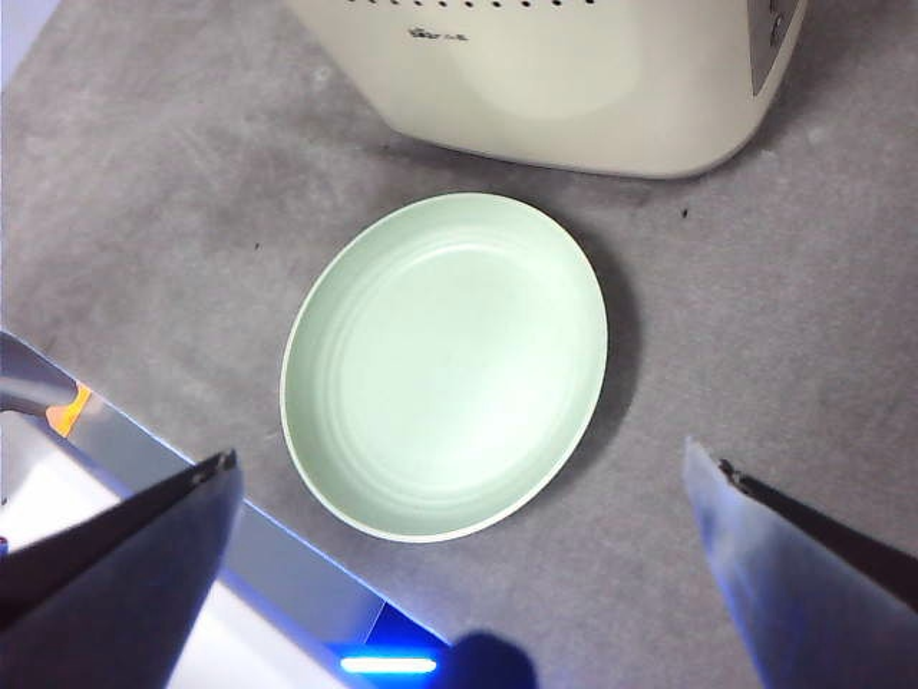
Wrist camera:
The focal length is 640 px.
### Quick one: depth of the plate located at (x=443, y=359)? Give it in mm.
About 370 mm

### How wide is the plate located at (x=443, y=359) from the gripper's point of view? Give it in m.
About 0.196 m

